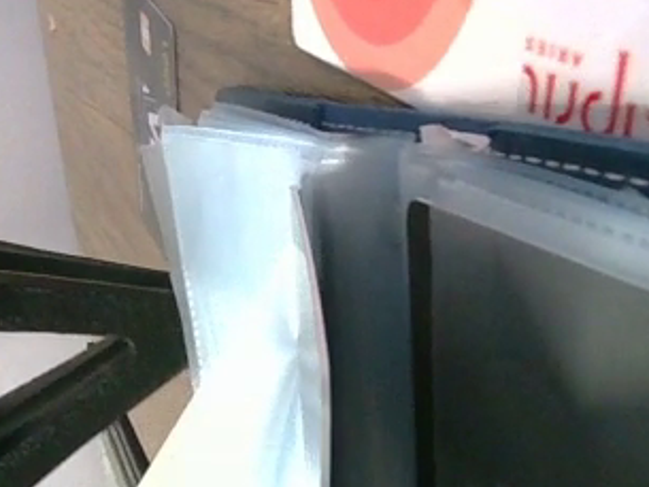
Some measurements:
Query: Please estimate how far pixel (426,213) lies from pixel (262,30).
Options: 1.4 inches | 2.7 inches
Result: 2.7 inches
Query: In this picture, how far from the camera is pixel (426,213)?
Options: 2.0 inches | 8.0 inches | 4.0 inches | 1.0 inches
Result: 4.0 inches
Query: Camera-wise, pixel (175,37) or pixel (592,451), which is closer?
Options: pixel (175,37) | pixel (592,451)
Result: pixel (592,451)
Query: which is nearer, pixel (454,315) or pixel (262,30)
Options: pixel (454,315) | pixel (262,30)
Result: pixel (454,315)
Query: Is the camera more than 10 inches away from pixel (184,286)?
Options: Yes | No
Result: No
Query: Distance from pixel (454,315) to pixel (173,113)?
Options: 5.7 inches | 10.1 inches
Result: 5.7 inches
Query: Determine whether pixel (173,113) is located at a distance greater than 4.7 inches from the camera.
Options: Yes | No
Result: Yes
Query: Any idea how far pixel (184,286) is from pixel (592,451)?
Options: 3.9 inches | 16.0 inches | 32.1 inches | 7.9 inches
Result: 3.9 inches
